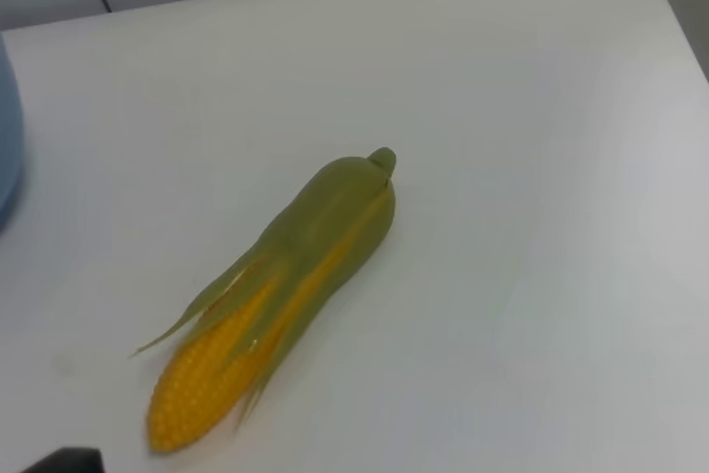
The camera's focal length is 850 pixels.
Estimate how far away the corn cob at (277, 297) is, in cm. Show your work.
True size ≈ 16.9 cm
Endpoints: (147, 426), (390, 187)
Apparent size = √((390 − 147)² + (426 − 187)²) = 341 px
Distance = focal length × true size ÷ apparent size = 850 × 16.9 ÷ 341 = 42.1 cm
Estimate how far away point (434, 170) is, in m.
0.51
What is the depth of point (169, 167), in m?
0.53
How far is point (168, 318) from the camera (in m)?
0.46
